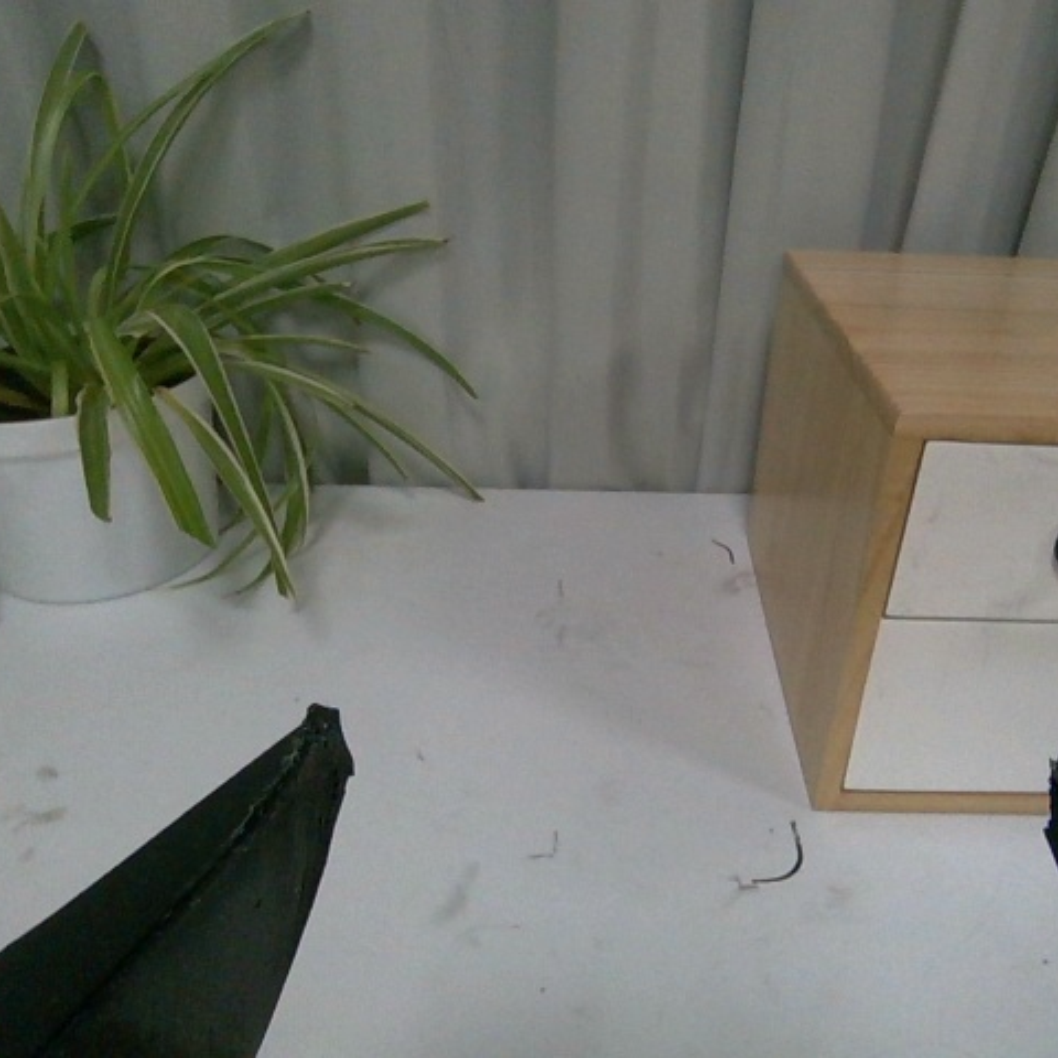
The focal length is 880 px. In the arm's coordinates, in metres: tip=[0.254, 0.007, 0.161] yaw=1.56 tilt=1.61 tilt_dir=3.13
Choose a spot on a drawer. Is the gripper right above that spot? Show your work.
Drawer: pixel (1003, 532)
Where the gripper would land: below the picture
Offset right in the picture ≈ 0.150 m
Offset up in the picture ≈ 0.224 m
Picture right, in the arm's axes = (cos(yaw), sin(yaw)) = (cos(1.56), sin(1.56)) = (0.011, 1.000)
Picture up, in the arm's axes = (-sin(yaw), cos(yaw)) = (-1.000, 0.011)
Move = offset right × picture right + offset up × picture up = 0.150 × (0.011, 1.000) + 0.224 × (-1.000, 0.011) = (-0.222, 0.152) m
Target = tip + move = (0.254, 0.007) + (-0.222, 0.152) = (0.032, 0.159) m
Length of the move = √((-0.222)² + 0.152²) = 0.269 m
Lined up (within 0.02 m)? 0.269 ≥ 0.02, so no
